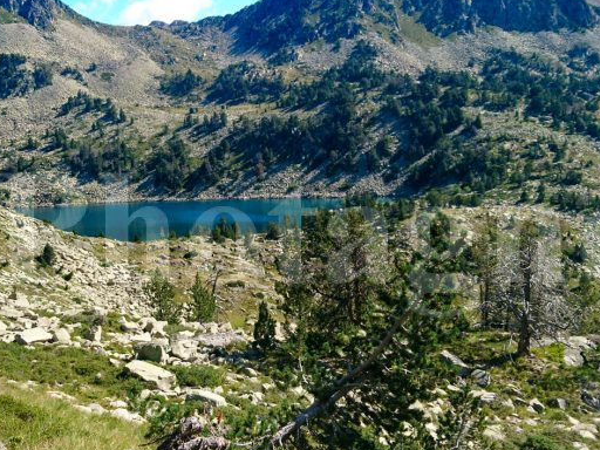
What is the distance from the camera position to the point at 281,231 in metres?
79.1

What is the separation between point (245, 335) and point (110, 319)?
7.98 meters

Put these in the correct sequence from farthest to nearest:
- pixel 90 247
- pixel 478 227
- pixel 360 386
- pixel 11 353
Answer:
pixel 478 227, pixel 90 247, pixel 11 353, pixel 360 386

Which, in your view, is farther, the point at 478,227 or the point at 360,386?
the point at 478,227

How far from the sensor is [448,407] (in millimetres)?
18455

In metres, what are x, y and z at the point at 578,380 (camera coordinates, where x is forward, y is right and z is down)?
(28.97, 15.76, 8.93)

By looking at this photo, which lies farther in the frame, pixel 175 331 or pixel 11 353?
pixel 175 331

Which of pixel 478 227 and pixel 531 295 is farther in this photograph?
pixel 478 227

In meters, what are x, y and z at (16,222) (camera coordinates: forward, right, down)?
(42.51, -25.79, -0.21)

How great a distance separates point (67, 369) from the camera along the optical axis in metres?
15.3

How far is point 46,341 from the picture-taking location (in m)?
17.6

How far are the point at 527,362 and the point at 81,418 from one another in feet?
93.8

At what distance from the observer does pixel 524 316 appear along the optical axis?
31620mm

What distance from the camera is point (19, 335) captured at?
1711 centimetres

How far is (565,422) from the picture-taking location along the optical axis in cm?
2284

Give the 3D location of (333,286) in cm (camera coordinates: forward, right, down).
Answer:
(2143, 136, 272)

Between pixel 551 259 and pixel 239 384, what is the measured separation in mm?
28827

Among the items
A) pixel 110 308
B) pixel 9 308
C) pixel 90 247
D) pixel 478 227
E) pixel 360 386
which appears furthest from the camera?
pixel 478 227

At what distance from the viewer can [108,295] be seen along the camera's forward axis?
35.4 metres

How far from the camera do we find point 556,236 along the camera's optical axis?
7021 cm

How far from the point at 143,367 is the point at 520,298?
26.3 m

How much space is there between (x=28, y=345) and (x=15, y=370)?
3081mm

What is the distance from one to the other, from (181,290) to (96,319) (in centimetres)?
2047
